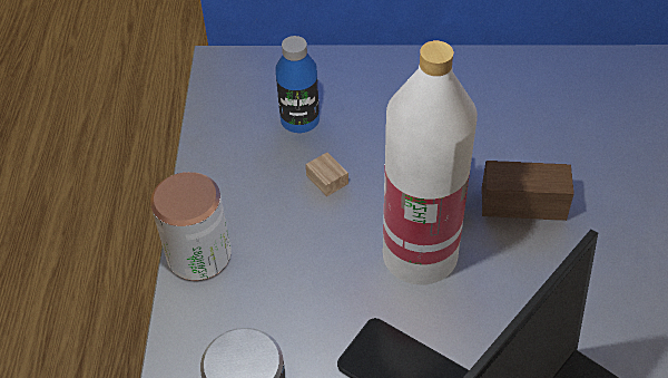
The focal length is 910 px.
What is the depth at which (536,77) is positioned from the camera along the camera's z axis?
4.083 ft

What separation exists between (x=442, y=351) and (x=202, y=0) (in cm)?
71.1

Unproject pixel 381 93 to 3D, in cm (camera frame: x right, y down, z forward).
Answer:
(6.4, -12.9, 123.2)

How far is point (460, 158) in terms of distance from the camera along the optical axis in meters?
0.882

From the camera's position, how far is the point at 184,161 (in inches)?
45.78

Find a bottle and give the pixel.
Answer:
(426, 170)

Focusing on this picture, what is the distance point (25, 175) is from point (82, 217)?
215mm

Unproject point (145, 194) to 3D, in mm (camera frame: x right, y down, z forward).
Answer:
(-462, 14, 2264)

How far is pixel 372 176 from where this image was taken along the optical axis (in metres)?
1.139

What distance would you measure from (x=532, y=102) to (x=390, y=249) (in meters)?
0.338

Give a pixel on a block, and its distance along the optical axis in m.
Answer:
(326, 174), 1.114 m

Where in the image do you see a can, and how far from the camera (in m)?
[243, 370], 0.933 m

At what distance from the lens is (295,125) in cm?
117.8

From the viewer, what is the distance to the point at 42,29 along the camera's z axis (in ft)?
8.739

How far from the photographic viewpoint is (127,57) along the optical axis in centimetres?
258.1

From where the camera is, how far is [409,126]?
856 millimetres
